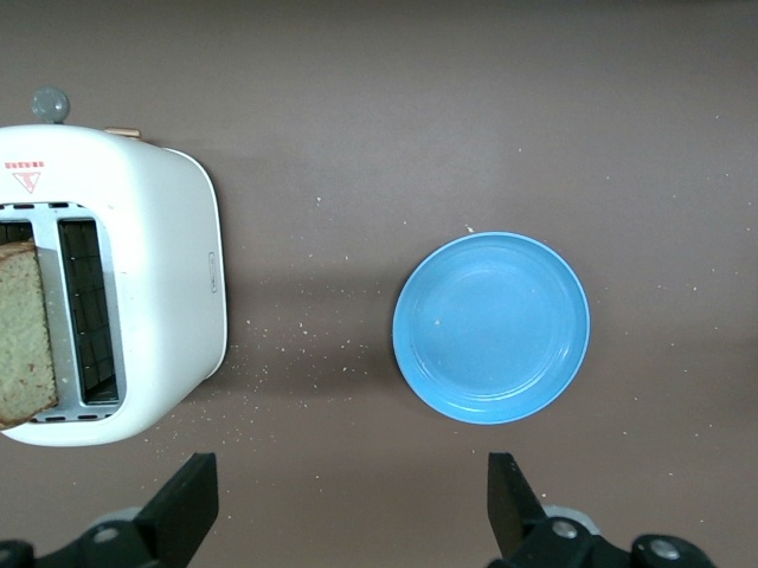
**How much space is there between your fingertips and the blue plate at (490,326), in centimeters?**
33.6 centimeters.

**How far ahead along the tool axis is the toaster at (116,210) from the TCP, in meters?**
0.139 meters.

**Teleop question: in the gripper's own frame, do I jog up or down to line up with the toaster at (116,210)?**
Up.

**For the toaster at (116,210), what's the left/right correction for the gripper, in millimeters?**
Left 162 millimeters.

